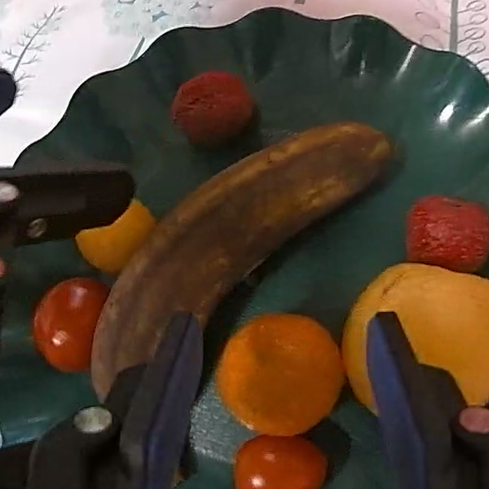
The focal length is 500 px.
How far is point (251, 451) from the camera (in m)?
0.144
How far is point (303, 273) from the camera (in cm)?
18.7
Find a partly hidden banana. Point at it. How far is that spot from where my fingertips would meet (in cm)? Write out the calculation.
Where the fingertips would meet: pixel (287, 331), depth ≈ 12.9 cm
Partly hidden banana: pixel (283, 187), depth ≈ 16.9 cm
Ahead = object depth − fingertip depth = 16.9 − 12.9 = 4.0 cm
Right of the fingertips ≈ -0.1 cm
Down from the fingertips ≈ -3.9 cm
Distance = √(ahead² + right² + down²) = √(4.0² + (-0.1)² + (-3.9)²) = 5.6 cm
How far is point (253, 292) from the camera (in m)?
0.186
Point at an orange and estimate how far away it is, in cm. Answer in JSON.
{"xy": [279, 367], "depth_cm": 14.3}
